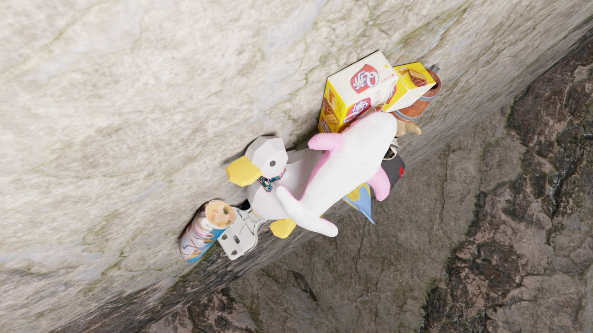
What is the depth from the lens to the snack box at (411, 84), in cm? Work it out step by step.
Edge pixels: (420, 62), (382, 111)
Physical size parallel to the image plane ≈ 13.0 cm
Size in the image = √((420 − 382)² + (111 − 62)²) = 62 px
Focal length ≈ 430 px
Depth = focal length × physical size / size in the image = 430 × 13.0 / 62 = 90.2 cm
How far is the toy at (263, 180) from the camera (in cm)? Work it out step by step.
Edge pixels: (306, 148), (274, 234)
Physical size parallel to the image plane ≈ 19.0 cm
Size in the image = √((306 − 274)² + (234 − 148)²) = 92 px
Depth = focal length × physical size / size in the image = 430 × 19.0 / 92 = 88.8 cm
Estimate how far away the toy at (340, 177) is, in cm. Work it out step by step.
Edge pixels: (281, 205), (396, 121)
Physical size parallel to the image plane ≈ 26.8 cm
Size in the image = √((396 − 281)² + (205 − 121)²) = 142 px
Depth = focal length × physical size / size in the image = 430 × 26.8 / 142 = 81.2 cm
